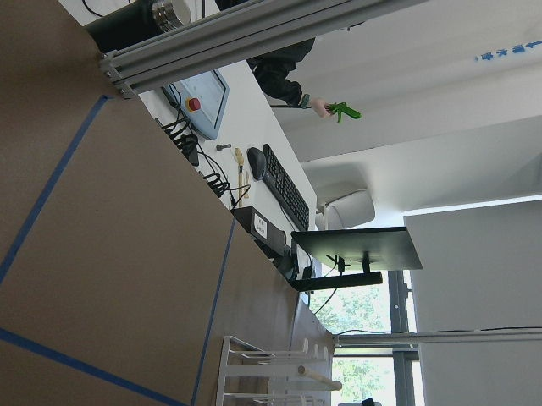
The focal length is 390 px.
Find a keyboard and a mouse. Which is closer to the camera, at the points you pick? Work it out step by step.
Keyboard: pixel (277, 179), depth ≈ 141.2 cm
Mouse: pixel (257, 158), depth ≈ 124.9 cm
Comparison: 124.9 < 141.2
Answer: mouse
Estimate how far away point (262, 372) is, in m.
0.711
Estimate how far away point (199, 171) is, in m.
0.976
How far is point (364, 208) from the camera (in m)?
2.654
